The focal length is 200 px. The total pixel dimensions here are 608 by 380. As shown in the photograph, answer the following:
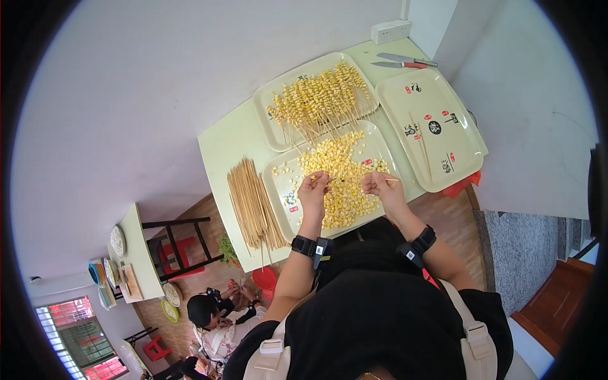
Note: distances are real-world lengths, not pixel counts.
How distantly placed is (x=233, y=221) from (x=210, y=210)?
3.336 feet

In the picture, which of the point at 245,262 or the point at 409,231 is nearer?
the point at 409,231

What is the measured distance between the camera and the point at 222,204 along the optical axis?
65.7cm

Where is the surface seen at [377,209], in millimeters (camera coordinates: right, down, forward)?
(195, 46, 532)

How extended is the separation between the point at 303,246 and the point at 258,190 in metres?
0.289

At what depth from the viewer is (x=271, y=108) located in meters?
0.613

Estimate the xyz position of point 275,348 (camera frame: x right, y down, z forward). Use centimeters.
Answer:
(-4.1, 19.2, 18.2)

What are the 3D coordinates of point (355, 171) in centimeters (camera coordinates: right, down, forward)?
(13.5, -6.2, 54.3)

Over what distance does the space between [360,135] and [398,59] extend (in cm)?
35.0

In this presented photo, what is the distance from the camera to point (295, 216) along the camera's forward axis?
59.0cm

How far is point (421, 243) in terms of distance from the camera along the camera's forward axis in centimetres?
34.1

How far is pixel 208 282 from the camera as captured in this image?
4.901 ft

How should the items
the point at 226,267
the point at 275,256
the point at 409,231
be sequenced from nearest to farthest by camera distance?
the point at 409,231, the point at 275,256, the point at 226,267

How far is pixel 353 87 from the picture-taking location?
550 millimetres

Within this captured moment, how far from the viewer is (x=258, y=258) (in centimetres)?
62.1

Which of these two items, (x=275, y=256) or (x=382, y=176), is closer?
(x=382, y=176)

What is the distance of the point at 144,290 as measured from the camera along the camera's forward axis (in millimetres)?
817

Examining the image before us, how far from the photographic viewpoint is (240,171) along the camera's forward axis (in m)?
0.635

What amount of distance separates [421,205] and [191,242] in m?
1.939

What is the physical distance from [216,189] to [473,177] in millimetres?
1237

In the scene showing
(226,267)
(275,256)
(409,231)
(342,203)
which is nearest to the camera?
(409,231)

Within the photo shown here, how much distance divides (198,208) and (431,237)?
1.600 m

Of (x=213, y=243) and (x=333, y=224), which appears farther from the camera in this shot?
(x=213, y=243)
